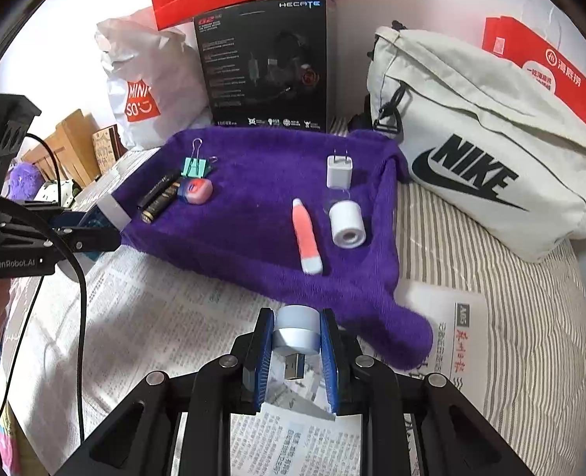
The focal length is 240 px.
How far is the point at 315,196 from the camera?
25.7 centimetres

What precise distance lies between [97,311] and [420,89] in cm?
41.9

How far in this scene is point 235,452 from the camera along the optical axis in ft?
0.356

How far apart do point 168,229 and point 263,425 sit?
215mm

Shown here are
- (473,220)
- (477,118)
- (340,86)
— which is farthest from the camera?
(340,86)

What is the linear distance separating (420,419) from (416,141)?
0.849 ft

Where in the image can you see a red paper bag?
[545, 74]

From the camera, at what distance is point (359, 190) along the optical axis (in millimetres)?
259

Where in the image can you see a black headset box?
(268, 66)

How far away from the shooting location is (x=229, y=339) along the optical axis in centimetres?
16.8

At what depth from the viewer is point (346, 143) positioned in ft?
0.912

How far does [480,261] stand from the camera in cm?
19.3

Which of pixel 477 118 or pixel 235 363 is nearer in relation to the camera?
pixel 235 363

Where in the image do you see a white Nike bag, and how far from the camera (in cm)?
(478, 165), 18.0 cm

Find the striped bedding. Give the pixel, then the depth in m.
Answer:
(486, 300), 0.164 m

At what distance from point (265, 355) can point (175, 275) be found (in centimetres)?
16.1

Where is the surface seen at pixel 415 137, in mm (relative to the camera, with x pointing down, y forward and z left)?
(-114, 224, -133)

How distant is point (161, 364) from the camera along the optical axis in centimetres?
15.3

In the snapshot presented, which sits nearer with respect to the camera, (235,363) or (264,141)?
(235,363)

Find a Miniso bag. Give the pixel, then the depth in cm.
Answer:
(147, 90), 27.7 cm

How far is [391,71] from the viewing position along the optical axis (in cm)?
20.7

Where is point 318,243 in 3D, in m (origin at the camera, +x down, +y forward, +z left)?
(0.005, 0.216, -0.023)
